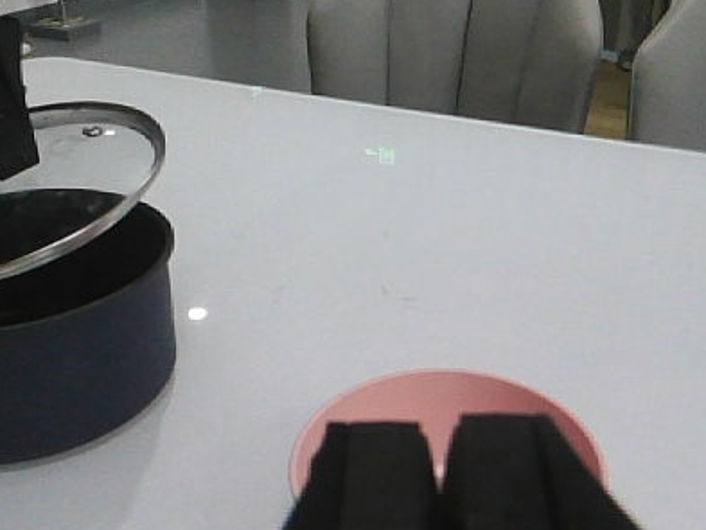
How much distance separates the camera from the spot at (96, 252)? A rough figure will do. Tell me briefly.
Close to 58 centimetres.

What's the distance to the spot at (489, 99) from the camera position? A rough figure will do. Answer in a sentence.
The spot at (489, 99) sits about 134 centimetres away.

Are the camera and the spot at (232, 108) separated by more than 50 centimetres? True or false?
true

